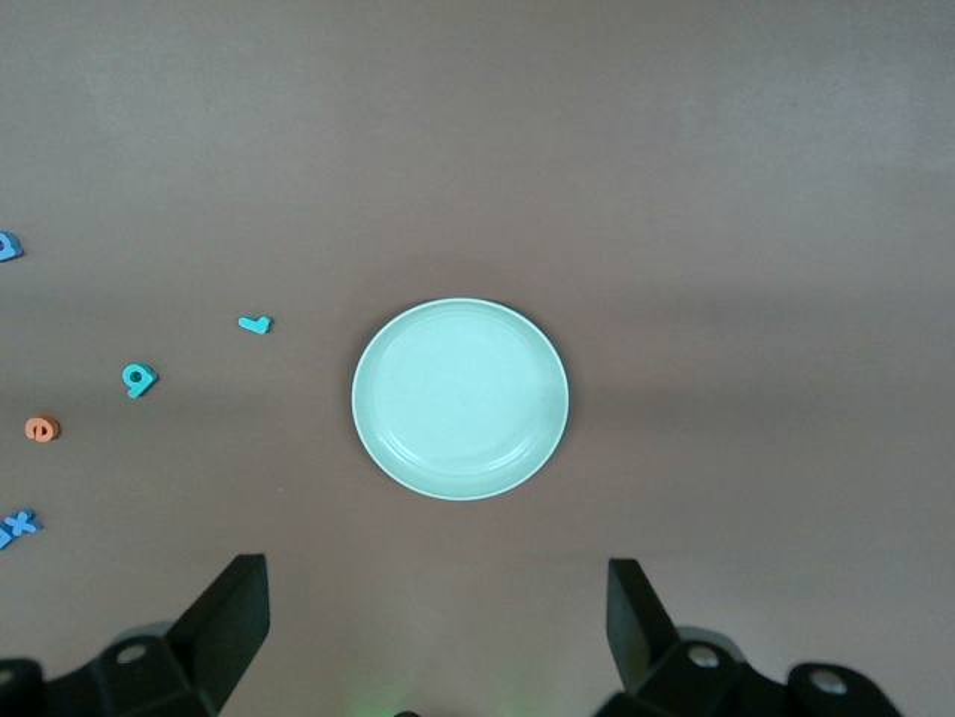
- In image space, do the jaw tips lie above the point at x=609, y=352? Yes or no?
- no
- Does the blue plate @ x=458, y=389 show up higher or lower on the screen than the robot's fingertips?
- higher
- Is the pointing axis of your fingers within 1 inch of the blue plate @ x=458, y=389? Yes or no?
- yes
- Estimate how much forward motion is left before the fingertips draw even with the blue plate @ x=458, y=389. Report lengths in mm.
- 384 millimeters
